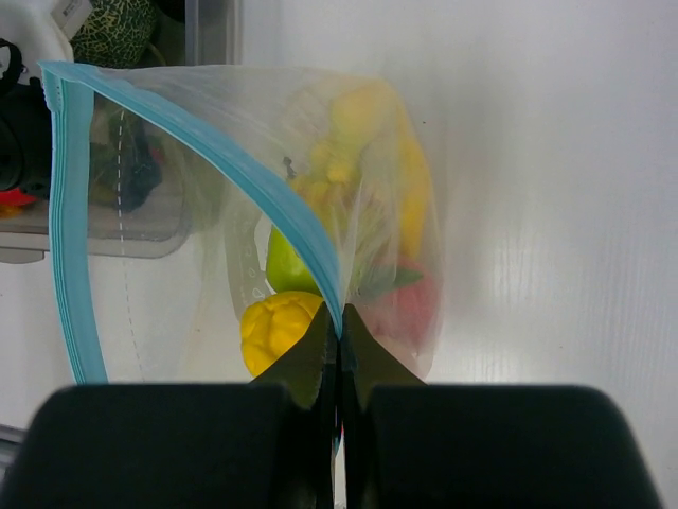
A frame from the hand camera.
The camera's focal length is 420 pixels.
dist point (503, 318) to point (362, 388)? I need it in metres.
0.296 metres.
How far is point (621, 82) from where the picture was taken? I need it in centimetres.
30.3 centimetres.
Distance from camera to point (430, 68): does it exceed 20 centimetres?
Yes.
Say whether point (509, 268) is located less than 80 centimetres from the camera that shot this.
Yes.
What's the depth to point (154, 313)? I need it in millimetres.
453 millimetres.
